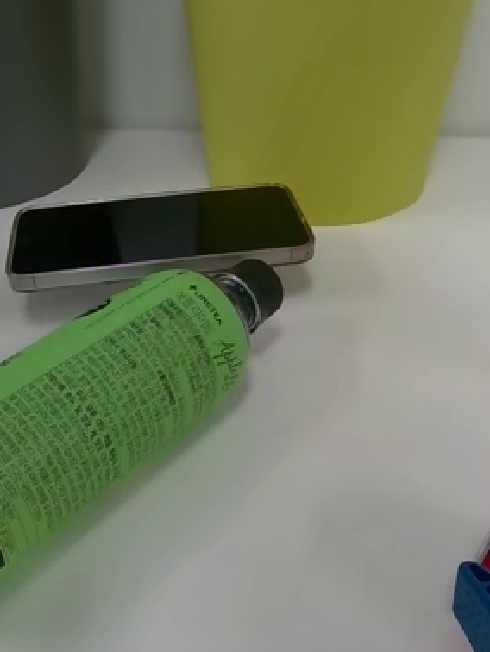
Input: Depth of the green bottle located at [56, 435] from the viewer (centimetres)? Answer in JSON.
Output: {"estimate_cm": 22.3}
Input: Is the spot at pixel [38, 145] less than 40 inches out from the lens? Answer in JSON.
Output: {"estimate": true}
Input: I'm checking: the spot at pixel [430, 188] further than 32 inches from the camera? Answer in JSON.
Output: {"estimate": false}
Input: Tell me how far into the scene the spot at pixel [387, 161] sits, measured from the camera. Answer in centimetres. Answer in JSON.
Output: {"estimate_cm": 44.3}
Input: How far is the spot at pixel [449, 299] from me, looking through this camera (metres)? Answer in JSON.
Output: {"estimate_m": 0.385}
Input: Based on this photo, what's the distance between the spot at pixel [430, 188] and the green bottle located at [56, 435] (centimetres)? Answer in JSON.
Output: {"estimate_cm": 36.7}
